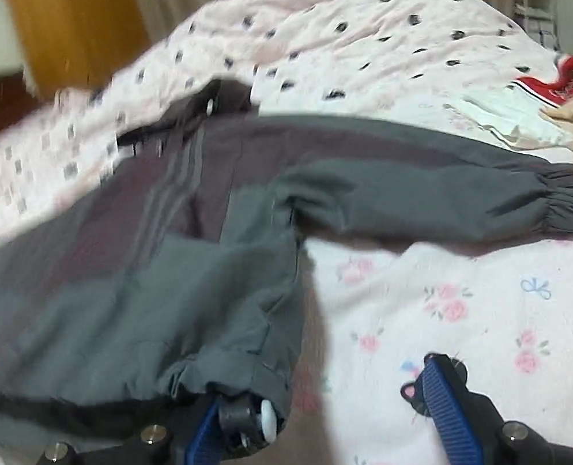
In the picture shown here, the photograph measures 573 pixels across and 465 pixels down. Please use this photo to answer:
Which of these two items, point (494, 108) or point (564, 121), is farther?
point (494, 108)

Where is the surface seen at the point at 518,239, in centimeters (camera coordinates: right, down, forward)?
(14.2, 0.1, 18.5)

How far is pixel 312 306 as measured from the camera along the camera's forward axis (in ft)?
0.641

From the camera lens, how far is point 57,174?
68.3cm

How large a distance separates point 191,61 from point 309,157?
2.456 feet

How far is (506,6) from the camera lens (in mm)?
1378

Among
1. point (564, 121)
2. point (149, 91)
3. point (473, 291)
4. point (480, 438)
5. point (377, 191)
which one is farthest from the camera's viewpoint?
point (149, 91)

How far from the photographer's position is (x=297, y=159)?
304mm

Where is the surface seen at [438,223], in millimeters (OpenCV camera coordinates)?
(87, -6, 193)

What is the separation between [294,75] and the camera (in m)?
0.600

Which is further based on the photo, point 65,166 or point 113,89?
point 113,89

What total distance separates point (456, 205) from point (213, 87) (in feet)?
1.106

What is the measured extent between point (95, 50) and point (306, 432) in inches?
79.09

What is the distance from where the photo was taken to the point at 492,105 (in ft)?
1.103

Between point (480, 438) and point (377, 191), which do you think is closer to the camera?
point (480, 438)

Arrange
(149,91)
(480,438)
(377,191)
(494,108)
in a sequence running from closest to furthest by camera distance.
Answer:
(480,438), (377,191), (494,108), (149,91)

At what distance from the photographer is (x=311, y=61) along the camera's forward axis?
2.151 ft

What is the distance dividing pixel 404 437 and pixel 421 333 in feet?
0.180

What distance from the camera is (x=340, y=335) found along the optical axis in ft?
0.585

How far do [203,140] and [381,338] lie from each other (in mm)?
277

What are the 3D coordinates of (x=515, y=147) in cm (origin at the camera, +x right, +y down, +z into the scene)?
(20.8, -8.6, 27.5)

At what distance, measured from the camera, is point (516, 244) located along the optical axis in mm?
184

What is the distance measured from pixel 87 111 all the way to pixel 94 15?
3.630 ft
